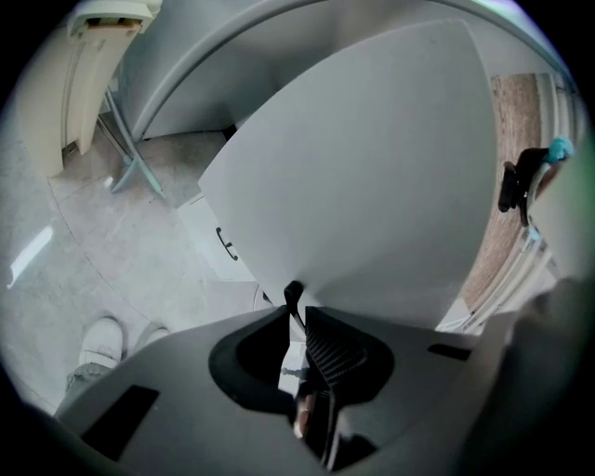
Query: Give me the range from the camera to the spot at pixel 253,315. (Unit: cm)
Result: 8.6cm
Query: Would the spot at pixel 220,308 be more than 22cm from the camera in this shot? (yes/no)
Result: Yes
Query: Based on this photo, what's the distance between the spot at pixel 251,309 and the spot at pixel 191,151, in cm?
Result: 78.7cm
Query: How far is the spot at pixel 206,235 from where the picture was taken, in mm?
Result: 398mm
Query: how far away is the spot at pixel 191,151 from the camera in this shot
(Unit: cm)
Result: 45.3cm
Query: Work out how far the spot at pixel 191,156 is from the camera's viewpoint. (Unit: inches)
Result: 17.9in
